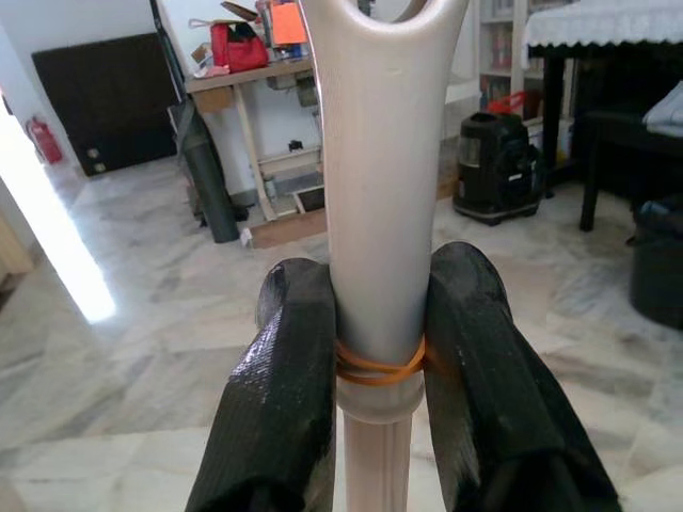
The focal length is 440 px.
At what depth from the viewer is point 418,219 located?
0.076 m

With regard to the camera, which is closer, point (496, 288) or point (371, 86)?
point (371, 86)

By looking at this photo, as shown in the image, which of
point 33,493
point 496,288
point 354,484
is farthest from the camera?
point 33,493

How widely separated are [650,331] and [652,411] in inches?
9.78

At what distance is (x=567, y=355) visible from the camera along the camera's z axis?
1057mm

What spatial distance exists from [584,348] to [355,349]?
1165mm

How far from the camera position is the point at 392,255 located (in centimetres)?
7.7

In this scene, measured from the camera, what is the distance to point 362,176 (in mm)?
72

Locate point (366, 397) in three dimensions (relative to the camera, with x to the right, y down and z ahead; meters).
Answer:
(0.005, 0.031, 0.095)

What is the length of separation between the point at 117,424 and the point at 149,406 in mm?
82

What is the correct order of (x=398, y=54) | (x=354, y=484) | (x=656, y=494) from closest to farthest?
(x=398, y=54)
(x=354, y=484)
(x=656, y=494)

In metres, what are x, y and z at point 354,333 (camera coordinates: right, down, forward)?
(0.002, 0.016, 0.086)

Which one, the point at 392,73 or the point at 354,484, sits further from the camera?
the point at 354,484

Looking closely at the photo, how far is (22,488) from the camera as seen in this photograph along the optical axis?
99.4 centimetres

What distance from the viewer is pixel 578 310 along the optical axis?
3.890 feet

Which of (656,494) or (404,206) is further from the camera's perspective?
(656,494)

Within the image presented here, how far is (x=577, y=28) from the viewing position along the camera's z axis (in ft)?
4.582

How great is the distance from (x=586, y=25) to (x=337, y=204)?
1.670m

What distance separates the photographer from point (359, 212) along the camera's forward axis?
0.074 meters

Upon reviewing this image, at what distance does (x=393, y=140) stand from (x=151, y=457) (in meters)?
1.157

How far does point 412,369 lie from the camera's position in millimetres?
92

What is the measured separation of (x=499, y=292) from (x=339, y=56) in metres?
0.054

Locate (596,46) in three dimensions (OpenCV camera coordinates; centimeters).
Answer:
(79.4, -65.8, 135.8)
